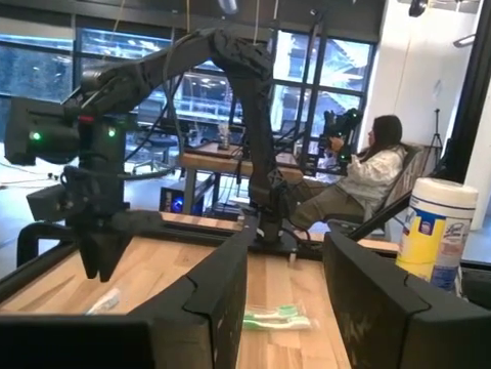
**Question:** Which way to the toothbrush at (296, 322) from the tool tip, left or right?
**Answer:** right

**Question:** vertical offset, wrist-cam image, gripper line to the toothbrush at (296, 322)
(in centimetres)
**Answer:** 28.5 centimetres down

**Question:** 20 centimetres forward along the gripper axis — would that still leave it short of the toothbrush at (296, 322)?
**Answer:** yep

